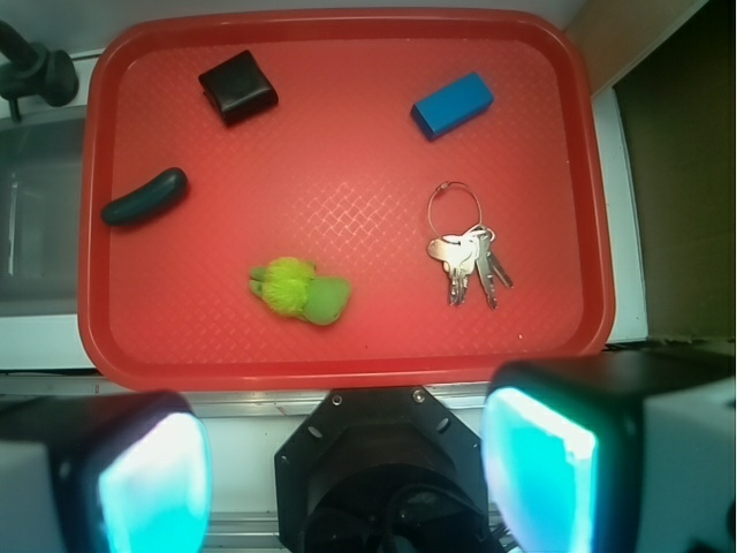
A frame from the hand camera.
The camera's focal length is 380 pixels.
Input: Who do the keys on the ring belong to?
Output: Can't tell from the photo.
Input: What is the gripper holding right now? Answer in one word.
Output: Nothing
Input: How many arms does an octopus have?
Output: Eight arms.
Input: Tell me the distance from the camera to the pickle at (145, 197). Reply in plain English.
Output: The pickle at (145, 197) sits about 27.6cm away.
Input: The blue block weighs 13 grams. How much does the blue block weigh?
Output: The blue block weighs 13 grams.
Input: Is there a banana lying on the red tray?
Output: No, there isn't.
Input: What's the range from the camera to the surface at (527, 258)? Reply in plain English.
Output: I'd estimate 29.8cm.
